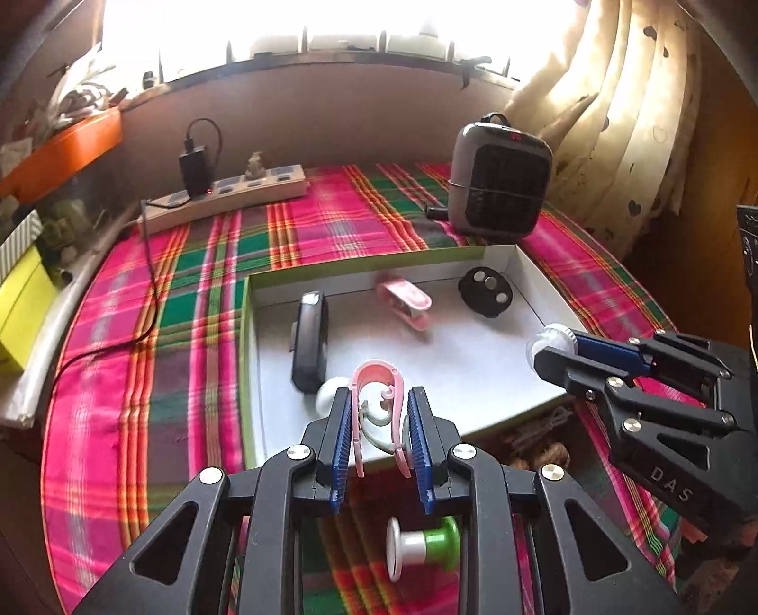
In a depth map where nearer surfaces are rendered brighter, which of the white-and-green suction hook or the pink clip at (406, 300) would appear darker?
the pink clip
Which is nearer to bumping into the top border of the picture: the pink clip or the white-and-green suction hook?
the pink clip
Sorting detections by x descending, would the pink-and-green plaid cloth at (138, 421) come after or before an object sitting exactly at the image centre?
after
If the camera's view of one object were obstructed by the other after lining them up, which would be getting obstructed, the pink clip or the white-and-green suction hook?
the pink clip
Would the part of the pink-and-green plaid cloth at (138, 421) be in the half of this photo touching the neighbouring image if the neighbour went on the right?
no
